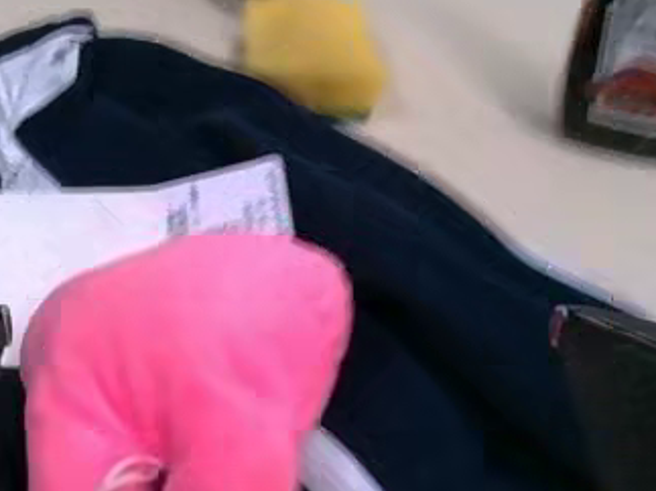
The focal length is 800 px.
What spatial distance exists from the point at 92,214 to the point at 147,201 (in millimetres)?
19

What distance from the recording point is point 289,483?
0.576ft

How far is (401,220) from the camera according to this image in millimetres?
257

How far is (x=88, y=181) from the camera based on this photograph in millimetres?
293

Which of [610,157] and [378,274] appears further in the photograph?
[610,157]

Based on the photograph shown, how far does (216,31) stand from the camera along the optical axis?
456mm

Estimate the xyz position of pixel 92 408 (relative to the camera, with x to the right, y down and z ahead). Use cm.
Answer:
(-5.4, 3.8, 17.8)

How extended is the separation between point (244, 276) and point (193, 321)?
0.018m

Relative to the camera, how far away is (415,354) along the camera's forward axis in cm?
23.3

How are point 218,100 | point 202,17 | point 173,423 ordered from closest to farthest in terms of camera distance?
point 173,423, point 218,100, point 202,17

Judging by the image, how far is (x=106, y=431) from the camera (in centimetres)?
17.7

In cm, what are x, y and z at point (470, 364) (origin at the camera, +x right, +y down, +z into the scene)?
(3.8, 3.3, 22.6)

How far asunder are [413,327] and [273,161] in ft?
0.266

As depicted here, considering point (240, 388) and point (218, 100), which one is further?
point (218, 100)

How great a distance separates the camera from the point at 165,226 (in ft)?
0.858

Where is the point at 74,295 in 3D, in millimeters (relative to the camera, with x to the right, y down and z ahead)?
(-63, 12, 195)

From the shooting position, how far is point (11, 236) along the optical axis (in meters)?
0.258

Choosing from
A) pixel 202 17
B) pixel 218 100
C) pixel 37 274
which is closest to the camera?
pixel 37 274

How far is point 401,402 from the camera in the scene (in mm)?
221

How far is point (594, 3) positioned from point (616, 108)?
0.048 m

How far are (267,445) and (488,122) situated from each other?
284mm

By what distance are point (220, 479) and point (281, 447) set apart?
0.016 metres

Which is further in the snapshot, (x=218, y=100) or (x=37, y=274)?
(x=218, y=100)
